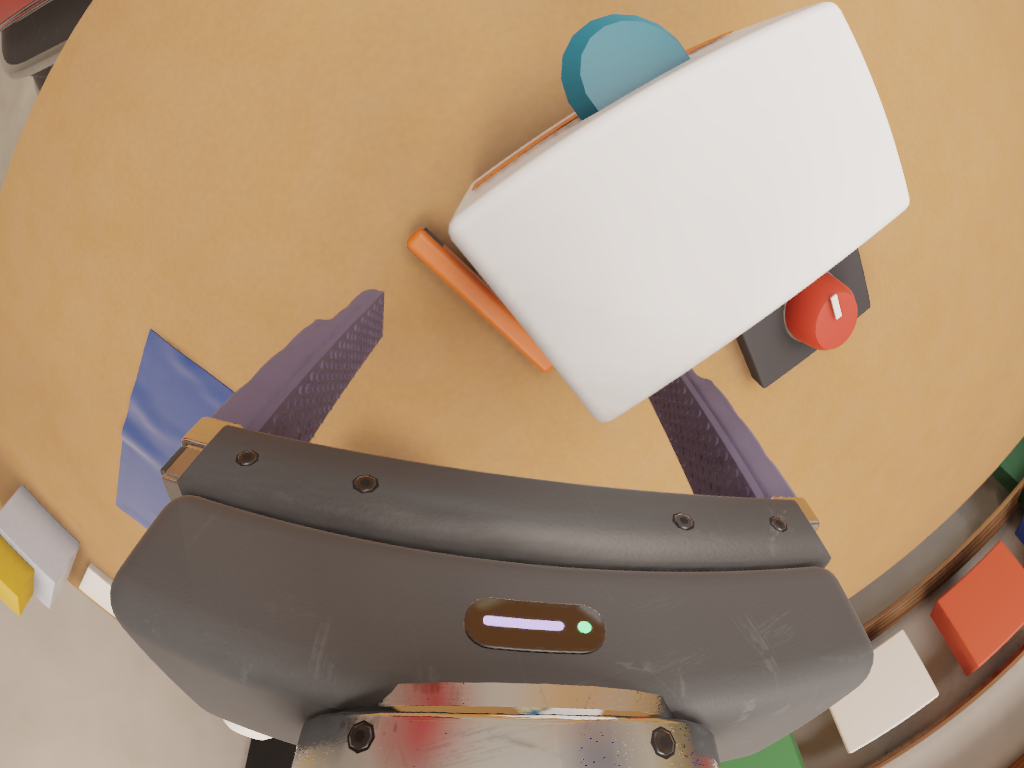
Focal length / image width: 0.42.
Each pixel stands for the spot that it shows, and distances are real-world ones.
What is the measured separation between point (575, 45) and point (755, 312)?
3.40 inches

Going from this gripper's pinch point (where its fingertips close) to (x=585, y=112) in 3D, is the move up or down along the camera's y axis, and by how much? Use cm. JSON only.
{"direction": "up", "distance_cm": 4.7}

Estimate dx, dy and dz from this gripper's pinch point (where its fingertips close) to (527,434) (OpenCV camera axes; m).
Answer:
(0.010, 0.064, 0.134)

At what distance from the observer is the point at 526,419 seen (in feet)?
1.09

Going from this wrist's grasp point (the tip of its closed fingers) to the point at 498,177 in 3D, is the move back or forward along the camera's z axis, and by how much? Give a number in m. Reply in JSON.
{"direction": "back", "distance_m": 0.098}

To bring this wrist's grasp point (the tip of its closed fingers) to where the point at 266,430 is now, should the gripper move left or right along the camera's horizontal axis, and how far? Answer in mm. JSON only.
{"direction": "left", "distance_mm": 64}

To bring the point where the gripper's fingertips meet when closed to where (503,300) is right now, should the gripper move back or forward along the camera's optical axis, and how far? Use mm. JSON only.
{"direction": "back", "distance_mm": 105}

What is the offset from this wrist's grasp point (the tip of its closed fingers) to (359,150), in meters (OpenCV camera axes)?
(-0.096, -0.120, 0.024)

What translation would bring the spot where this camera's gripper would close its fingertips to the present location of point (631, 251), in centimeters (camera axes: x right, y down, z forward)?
(2.6, -0.7, -11.1)

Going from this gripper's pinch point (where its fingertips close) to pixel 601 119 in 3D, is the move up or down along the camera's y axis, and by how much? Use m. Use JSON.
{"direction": "up", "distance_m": 0.034}

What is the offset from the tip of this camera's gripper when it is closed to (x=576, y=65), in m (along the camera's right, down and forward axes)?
(0.015, -0.057, -0.117)

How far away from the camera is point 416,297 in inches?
11.06

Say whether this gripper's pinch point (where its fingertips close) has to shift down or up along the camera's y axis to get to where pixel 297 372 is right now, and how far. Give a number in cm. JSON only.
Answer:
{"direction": "down", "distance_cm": 2.1}

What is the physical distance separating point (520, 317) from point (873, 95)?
0.12 m

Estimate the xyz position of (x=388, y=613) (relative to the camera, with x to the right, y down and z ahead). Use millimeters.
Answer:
(-16, 30, 50)

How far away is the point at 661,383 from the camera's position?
0.374ft

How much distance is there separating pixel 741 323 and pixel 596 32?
0.284 feet

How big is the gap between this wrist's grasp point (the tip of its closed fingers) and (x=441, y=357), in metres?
0.11

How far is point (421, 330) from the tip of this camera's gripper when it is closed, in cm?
10.8

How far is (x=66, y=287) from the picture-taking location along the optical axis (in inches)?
9.44
